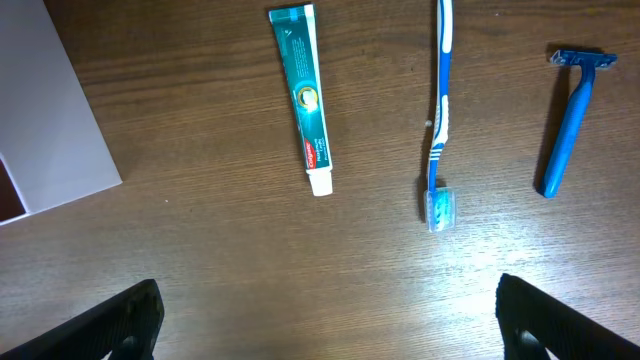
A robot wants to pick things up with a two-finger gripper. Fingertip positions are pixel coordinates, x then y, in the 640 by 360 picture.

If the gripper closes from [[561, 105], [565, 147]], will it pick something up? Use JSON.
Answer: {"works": false, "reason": "too_narrow"}

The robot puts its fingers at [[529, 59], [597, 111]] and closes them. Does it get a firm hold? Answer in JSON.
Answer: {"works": true}

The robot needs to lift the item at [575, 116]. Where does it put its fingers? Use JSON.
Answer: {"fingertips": [[541, 127], [585, 125]]}

